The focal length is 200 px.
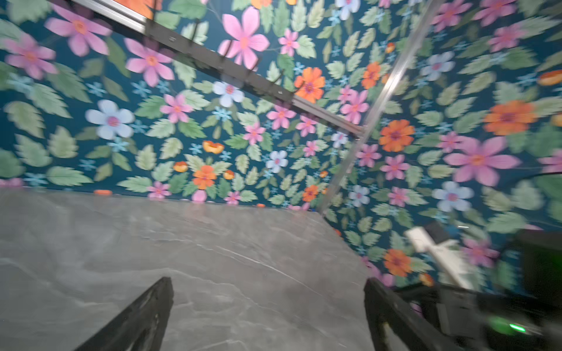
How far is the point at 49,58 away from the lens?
385 mm

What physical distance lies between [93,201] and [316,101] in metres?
0.704

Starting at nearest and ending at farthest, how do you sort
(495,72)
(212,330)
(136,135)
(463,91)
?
(212,330)
(136,135)
(495,72)
(463,91)

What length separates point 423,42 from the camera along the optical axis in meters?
0.720

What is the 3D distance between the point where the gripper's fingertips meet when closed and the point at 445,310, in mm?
238

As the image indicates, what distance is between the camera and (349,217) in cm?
87.6

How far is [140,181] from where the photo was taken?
56.2 cm

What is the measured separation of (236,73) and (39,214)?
1.695ft

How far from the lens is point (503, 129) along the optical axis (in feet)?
1.737

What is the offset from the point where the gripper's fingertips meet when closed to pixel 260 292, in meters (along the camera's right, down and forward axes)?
(-0.020, 0.196, 0.357)

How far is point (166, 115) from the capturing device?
520 millimetres

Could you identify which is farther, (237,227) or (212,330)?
(237,227)

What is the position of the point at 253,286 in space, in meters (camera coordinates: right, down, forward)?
(-0.039, 0.236, 0.455)

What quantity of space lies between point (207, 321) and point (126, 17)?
0.566 meters

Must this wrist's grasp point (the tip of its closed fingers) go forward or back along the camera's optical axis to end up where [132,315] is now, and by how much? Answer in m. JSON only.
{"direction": "back", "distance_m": 0.027}

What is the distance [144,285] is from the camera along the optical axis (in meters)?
0.365

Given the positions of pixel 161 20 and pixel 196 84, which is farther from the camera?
pixel 196 84

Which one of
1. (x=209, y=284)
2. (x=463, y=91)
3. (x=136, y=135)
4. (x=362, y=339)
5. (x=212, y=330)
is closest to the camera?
(x=212, y=330)

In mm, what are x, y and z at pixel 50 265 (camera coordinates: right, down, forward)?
(-371, 139, 332)

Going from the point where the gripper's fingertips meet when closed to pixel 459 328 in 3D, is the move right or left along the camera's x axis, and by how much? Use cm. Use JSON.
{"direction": "right", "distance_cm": 20.0}

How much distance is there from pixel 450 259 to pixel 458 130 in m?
0.538

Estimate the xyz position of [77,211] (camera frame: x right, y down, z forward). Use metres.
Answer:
(-0.429, 0.071, 0.438)

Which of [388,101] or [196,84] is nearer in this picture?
[196,84]

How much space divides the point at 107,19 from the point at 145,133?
22.5cm

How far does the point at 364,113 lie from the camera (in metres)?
0.827

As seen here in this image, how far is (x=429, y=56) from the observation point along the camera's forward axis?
27.45 inches

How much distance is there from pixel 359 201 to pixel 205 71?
2.431 feet
